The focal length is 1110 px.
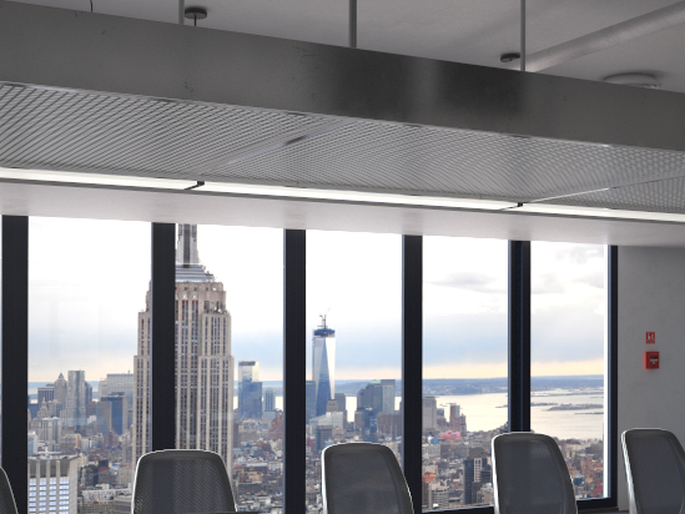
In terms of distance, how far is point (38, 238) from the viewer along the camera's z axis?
817 cm

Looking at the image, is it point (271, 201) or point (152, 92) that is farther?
point (271, 201)

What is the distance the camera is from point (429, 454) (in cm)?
971

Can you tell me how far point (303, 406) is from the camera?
359 inches

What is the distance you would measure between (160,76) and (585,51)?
3375 mm

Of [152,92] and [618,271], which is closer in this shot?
[152,92]

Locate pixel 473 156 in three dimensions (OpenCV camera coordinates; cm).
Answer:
(45, -34, 385)

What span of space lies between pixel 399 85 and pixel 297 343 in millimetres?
6140

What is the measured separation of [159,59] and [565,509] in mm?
3953

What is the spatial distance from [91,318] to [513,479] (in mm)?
3837

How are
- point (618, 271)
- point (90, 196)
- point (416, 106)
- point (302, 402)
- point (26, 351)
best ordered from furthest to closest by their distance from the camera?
point (618, 271) > point (302, 402) > point (26, 351) > point (90, 196) > point (416, 106)

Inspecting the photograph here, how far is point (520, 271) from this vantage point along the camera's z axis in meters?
10.2

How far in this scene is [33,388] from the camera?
8.08 metres

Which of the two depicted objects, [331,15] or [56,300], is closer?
[331,15]

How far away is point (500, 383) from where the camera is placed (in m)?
10.1

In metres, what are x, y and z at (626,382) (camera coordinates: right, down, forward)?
(2.75, 1.22, 10.74)

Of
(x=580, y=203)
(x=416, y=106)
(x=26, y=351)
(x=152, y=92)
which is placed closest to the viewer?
(x=152, y=92)

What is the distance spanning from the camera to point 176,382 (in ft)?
28.3

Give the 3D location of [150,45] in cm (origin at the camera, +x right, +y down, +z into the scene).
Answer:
(-48, -53, 279)

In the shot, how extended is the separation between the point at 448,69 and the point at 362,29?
2.96 metres

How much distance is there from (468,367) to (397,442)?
38.8 inches

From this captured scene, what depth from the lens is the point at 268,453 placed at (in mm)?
8970

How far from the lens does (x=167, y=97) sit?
2.80 m
